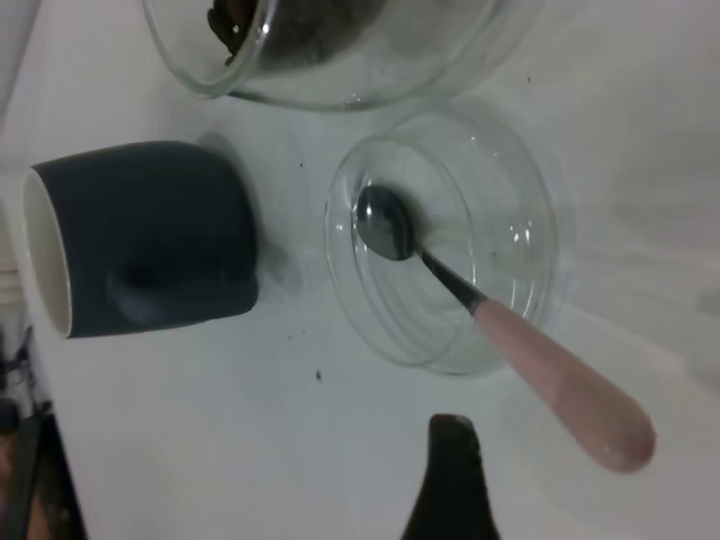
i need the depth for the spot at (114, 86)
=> 463 mm
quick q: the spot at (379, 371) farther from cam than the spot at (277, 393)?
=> no
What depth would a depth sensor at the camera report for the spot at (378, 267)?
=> 263 mm
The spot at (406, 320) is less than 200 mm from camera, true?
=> no
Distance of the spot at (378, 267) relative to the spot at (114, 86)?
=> 290 mm
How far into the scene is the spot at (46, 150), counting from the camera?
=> 646 mm
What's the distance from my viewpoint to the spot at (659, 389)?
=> 177 mm
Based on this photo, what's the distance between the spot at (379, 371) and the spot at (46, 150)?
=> 500 mm
